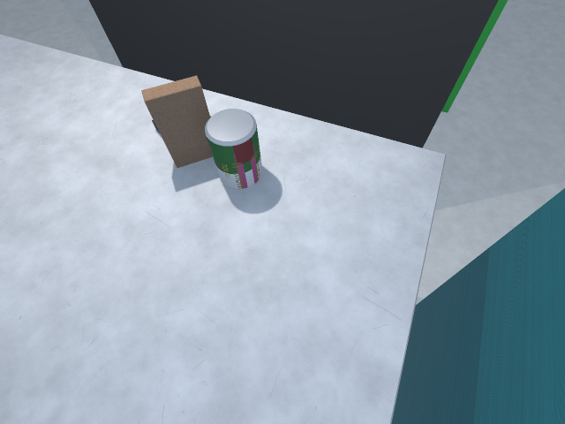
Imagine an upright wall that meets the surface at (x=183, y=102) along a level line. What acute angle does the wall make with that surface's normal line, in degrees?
90 degrees
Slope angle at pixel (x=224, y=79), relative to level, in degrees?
90 degrees
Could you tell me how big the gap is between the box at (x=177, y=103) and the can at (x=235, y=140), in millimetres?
21 millimetres
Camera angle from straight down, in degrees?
31 degrees
